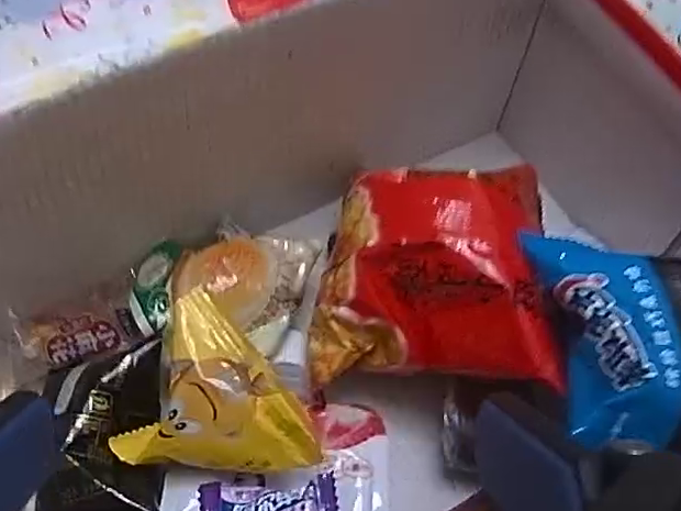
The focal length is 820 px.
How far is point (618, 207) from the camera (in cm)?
30.3
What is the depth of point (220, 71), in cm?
24.3
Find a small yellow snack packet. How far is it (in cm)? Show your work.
Location: (227, 410)
Opposite edges: (162, 374), (321, 450)
Size in the image = sqrt((321 - 162)^2 + (450 - 374)^2) = 176 px
Actual size: about 4.9 cm
Depth = focal length * actual size / size in the image = 820 * 4.9 / 176 = 22.8 cm
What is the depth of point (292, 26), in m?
0.244
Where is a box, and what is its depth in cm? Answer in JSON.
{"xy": [490, 58], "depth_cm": 31.3}
